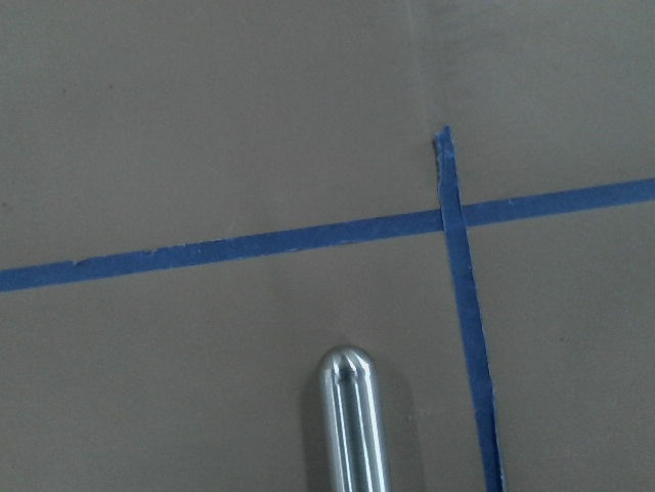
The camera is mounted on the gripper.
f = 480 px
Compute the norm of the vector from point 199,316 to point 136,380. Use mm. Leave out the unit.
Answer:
38
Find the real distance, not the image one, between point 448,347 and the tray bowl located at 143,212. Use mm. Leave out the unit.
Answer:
tray bowl not found
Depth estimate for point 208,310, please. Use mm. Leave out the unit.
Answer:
207
